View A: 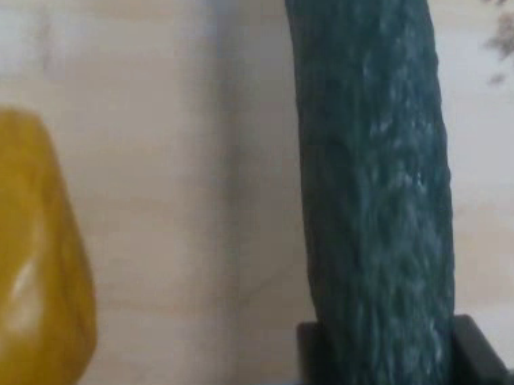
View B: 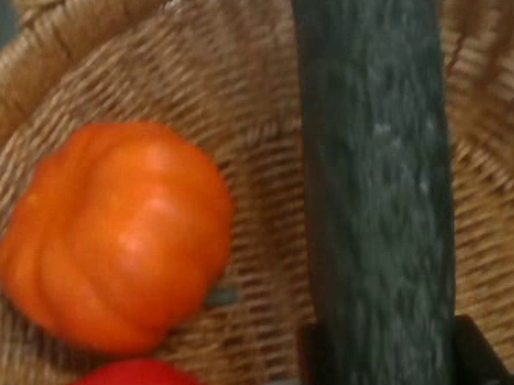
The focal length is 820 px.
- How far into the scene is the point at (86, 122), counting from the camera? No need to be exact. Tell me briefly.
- 29 centimetres, roughly.
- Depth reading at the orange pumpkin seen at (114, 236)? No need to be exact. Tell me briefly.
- Roughly 23 centimetres from the viewpoint.
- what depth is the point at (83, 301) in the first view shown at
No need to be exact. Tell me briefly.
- Roughly 20 centimetres.
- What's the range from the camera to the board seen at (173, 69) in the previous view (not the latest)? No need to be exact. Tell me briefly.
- About 27 centimetres.
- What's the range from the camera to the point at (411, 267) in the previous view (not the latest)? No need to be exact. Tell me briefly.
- About 16 centimetres.
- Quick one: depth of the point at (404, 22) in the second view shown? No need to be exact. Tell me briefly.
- The point at (404, 22) in the second view shown sits about 17 centimetres away.
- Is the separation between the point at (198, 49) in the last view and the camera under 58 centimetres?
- yes
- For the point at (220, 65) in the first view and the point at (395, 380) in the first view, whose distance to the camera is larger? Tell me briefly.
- The point at (220, 65) in the first view is more distant.
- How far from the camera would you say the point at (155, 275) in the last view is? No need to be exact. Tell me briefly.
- Maybe 24 centimetres.
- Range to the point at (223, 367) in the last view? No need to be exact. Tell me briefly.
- The depth is 28 centimetres.
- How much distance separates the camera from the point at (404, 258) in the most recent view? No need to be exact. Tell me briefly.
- About 16 centimetres.
